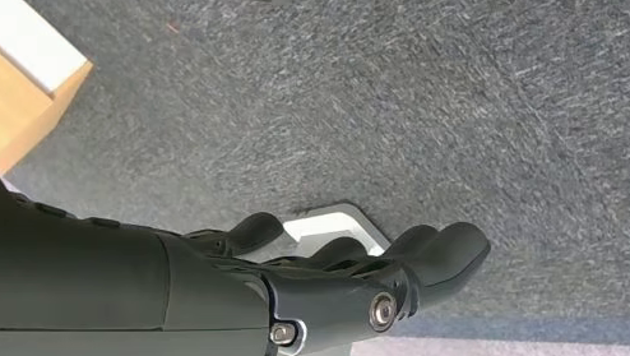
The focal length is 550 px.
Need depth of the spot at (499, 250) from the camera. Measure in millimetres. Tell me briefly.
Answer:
The spot at (499, 250) sits 1265 millimetres from the camera.
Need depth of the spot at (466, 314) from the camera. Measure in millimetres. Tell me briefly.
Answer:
The spot at (466, 314) sits 1598 millimetres from the camera.
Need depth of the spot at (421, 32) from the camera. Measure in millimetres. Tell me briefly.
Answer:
The spot at (421, 32) sits 895 millimetres from the camera.
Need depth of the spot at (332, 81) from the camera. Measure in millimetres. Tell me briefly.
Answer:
The spot at (332, 81) sits 1100 millimetres from the camera.
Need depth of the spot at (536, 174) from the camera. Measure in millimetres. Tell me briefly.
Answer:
The spot at (536, 174) sits 1015 millimetres from the camera.
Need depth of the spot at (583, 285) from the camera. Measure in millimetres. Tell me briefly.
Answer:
The spot at (583, 285) sits 1208 millimetres from the camera.
